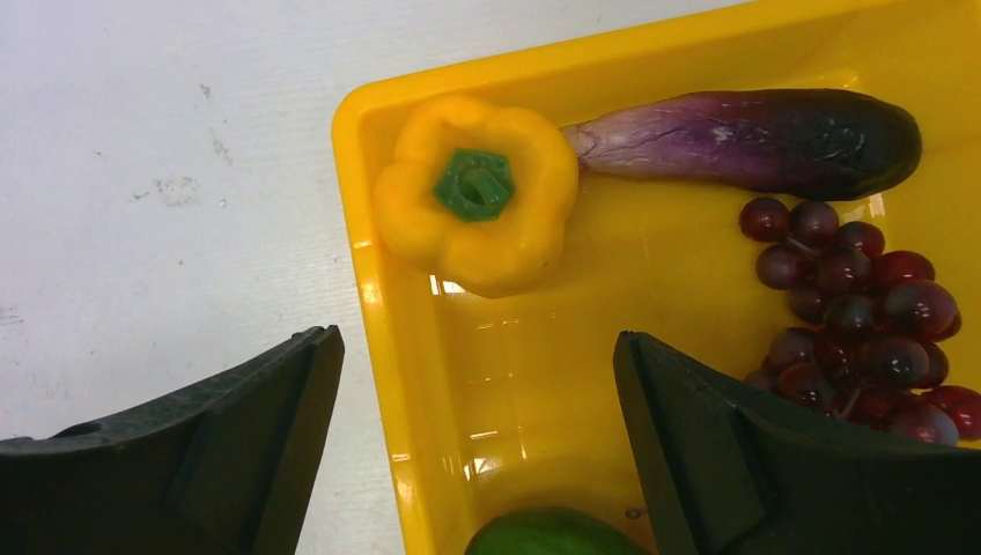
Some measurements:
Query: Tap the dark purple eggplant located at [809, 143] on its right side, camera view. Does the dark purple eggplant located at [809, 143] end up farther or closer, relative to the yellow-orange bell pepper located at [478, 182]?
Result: Closer.
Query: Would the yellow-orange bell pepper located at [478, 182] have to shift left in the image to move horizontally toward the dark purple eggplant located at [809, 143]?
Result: No.
